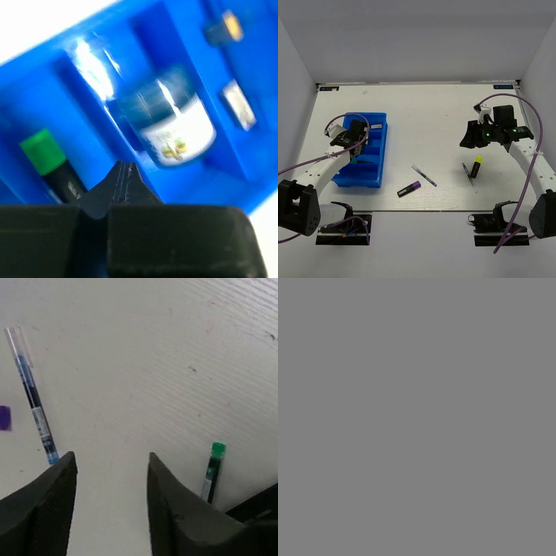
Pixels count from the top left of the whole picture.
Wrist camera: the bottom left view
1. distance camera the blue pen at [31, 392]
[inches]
Maybe 13.6 in.
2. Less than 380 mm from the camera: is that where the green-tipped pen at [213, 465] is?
Yes
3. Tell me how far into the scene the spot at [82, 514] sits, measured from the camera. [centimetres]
The camera is 34.6 cm from the spot at [82, 514].
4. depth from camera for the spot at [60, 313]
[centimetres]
Maybe 32.7 cm.
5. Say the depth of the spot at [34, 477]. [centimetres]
36.7 cm or so.
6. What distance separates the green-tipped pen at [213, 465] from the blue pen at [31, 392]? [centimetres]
Roughly 18.6 cm in a straight line.
